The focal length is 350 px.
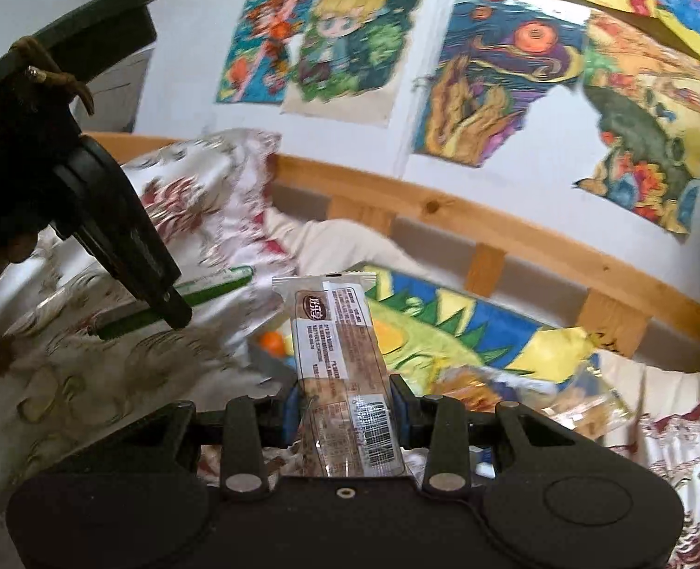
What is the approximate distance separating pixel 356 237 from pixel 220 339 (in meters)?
0.278

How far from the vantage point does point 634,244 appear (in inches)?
16.83

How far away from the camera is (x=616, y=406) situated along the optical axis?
0.236 m

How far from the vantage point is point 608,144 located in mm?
420

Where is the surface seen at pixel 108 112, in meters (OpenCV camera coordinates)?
(-1.032, -0.755, 1.088)

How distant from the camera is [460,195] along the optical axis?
0.562 metres

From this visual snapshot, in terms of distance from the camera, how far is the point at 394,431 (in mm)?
112

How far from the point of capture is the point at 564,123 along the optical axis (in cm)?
45.0

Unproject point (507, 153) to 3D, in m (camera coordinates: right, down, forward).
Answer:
(0.263, -0.220, 0.509)

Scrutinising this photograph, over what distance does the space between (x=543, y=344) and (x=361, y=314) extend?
0.358 m

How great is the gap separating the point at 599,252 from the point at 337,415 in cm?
47.7

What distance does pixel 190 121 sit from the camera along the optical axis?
33.25 inches

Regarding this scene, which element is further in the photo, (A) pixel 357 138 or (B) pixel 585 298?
(A) pixel 357 138

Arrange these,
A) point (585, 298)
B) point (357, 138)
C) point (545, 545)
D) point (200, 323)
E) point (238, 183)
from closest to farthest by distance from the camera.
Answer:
point (545, 545) < point (200, 323) < point (585, 298) < point (238, 183) < point (357, 138)

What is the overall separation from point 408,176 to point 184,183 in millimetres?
379

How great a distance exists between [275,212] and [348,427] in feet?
1.613

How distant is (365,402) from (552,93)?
0.595 m

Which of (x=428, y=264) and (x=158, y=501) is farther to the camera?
(x=428, y=264)

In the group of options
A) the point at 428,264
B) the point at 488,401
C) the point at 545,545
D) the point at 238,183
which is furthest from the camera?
the point at 428,264

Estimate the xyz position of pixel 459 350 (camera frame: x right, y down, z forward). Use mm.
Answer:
(132, 79, 399)

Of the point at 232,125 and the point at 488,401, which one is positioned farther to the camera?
the point at 232,125

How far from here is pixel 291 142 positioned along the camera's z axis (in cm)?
69.7

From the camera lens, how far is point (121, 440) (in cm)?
6.1
